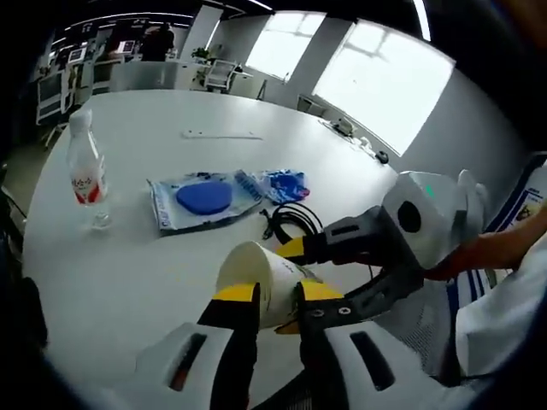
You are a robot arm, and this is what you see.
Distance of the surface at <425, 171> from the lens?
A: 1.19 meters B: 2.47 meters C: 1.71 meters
C: 1.71 meters

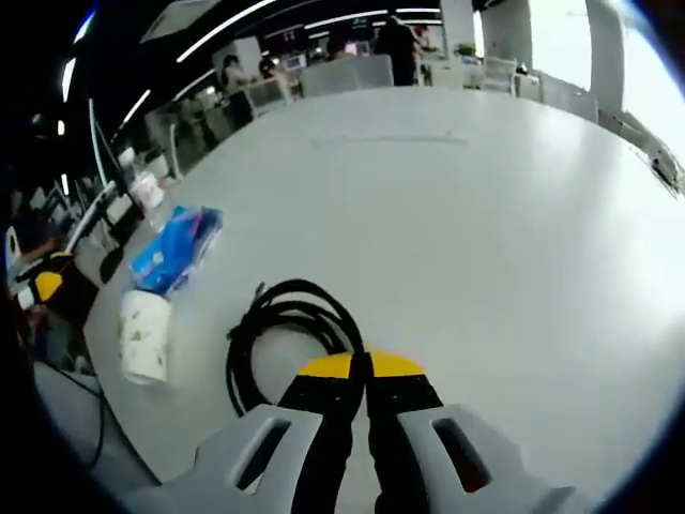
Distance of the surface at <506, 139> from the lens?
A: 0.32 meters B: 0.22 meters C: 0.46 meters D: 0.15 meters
A: 0.32 meters

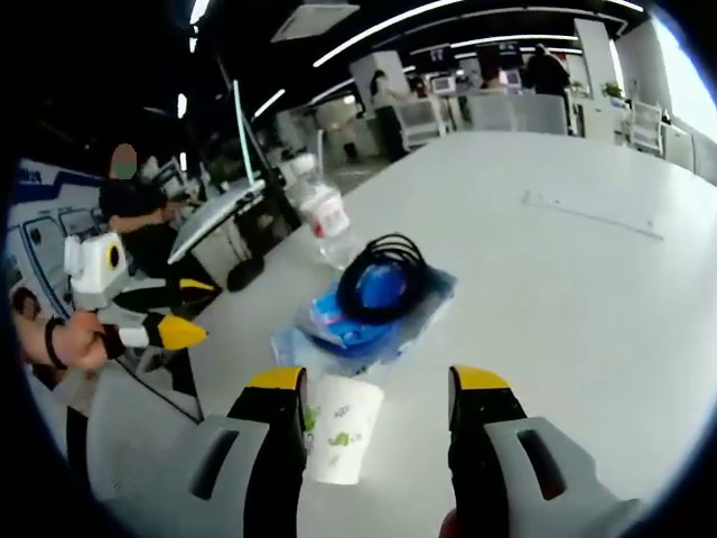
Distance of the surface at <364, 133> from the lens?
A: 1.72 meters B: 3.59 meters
B: 3.59 meters

